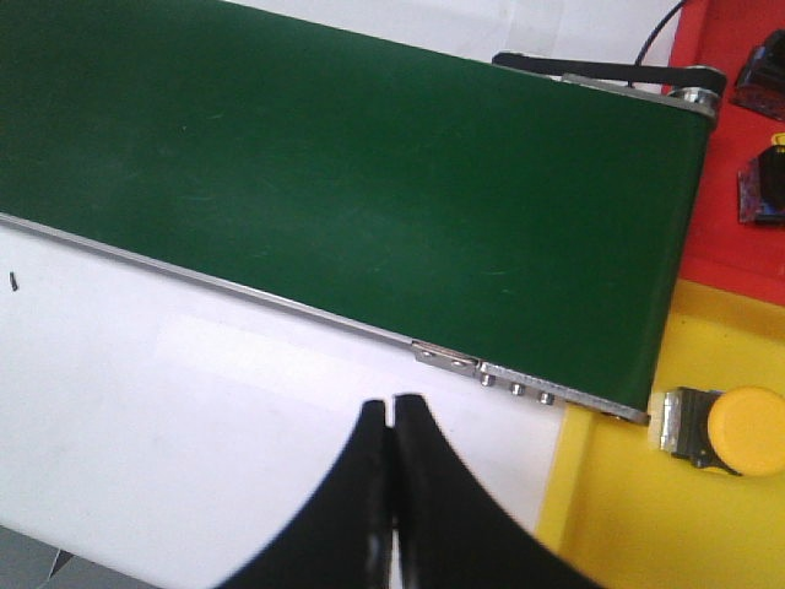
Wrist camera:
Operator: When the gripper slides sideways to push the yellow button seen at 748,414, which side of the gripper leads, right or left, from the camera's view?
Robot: right
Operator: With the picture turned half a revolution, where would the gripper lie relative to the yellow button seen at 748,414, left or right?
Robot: right
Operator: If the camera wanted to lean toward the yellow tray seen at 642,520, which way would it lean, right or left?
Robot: right
